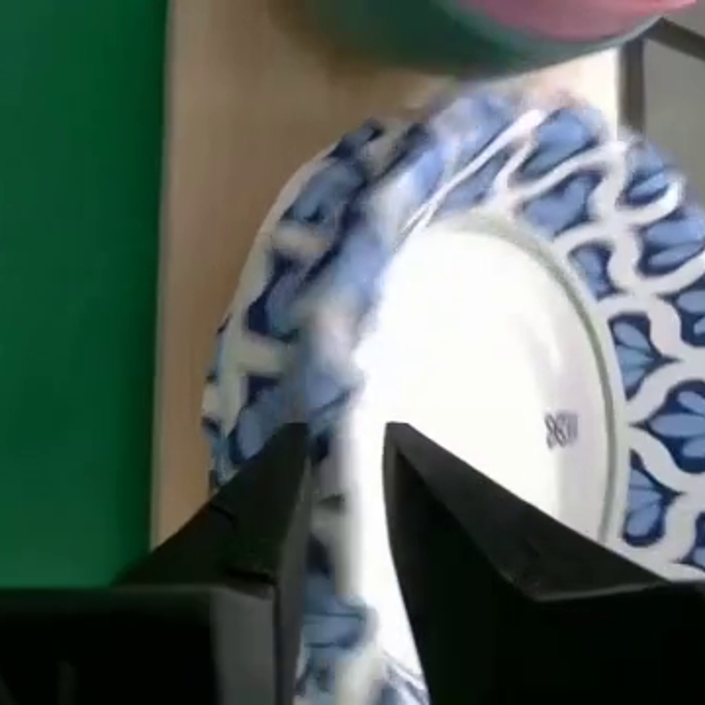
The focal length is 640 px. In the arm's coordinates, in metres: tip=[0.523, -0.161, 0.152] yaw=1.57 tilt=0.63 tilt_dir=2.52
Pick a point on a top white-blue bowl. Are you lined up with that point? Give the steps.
Top white-blue bowl: pixel (519, 373)
Spot straight below the gripper: (359, 464)
Offset right in the picture ≈ 0.083 m
Offset up in the picture ≈ 0.026 m
Picture right, in the arm's axes = (cos(yaw), sin(yaw)) = (cos(1.57), sin(1.57)) = (0.001, 1.000)
Picture up, in the arm's axes = (-sin(yaw), cos(yaw)) = (-1.000, 0.001)
Move = offset right * picture right + offset up * picture up = 0.083 * (0.001, 1.000) + 0.026 * (-1.000, 0.001) = (-0.026, 0.083) m
Target = tip + move = (0.523, -0.161) + (-0.026, 0.083) = (0.497, -0.078) m
Length of the move = sqrt((-0.026)^2 + 0.083^2) = 0.087 m
Lined up (within 0.02 m)? 0.087 >= 0.02, so no
